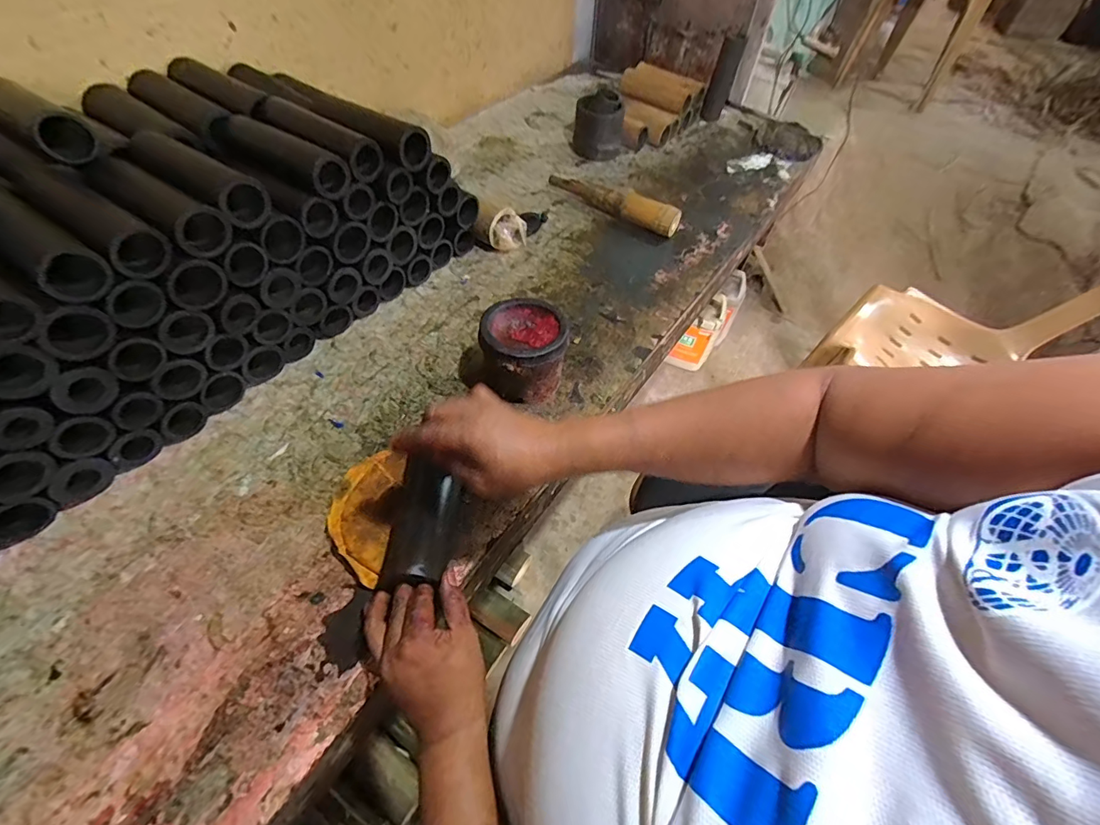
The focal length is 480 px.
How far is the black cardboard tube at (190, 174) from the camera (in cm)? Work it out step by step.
Endpoints: (133, 134), (268, 218)
Actual size ≈ 18.0 cm
Size in pixels = √((268 − 133)² + (218 − 134)²) = 159 px
Distance = focal length × actual size / size in pixels = 480 × 18.0 / 159 = 54.3 cm
